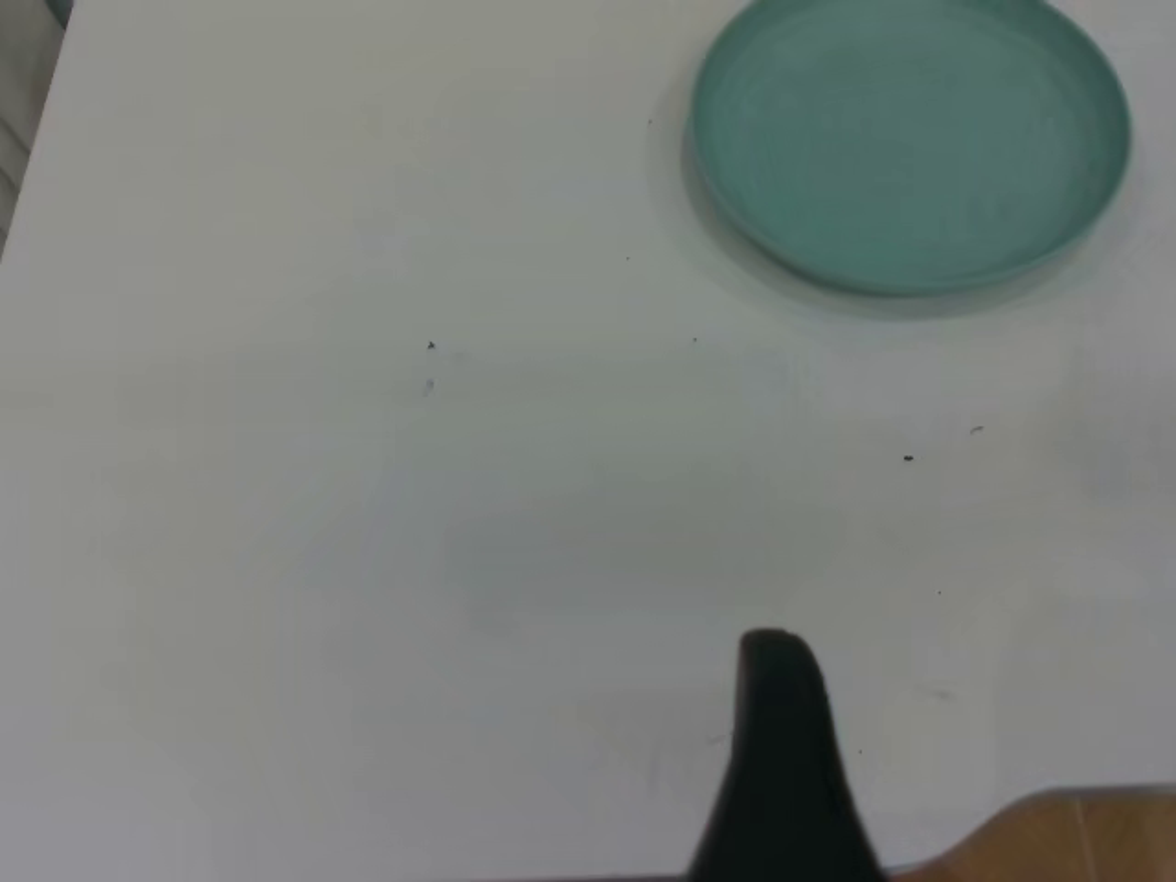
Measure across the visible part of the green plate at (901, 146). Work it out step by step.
Physical span ≈ 20.0 cm
Edge pixels: (693, 147), (1129, 147)
Span in the image = 1129 − 693 = 436 px
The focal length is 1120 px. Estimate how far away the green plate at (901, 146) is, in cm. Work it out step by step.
Distance from the camera = focal length × physical span / span in the image = 1120 × 20.0 / 436 = 51.4 cm
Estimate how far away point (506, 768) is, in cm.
42.5
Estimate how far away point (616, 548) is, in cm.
46.3
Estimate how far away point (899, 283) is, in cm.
50.3
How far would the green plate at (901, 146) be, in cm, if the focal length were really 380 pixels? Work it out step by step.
Distance from the camera = focal length × physical span / span in the image = 380 × 20.0 / 436 = 17.4 cm
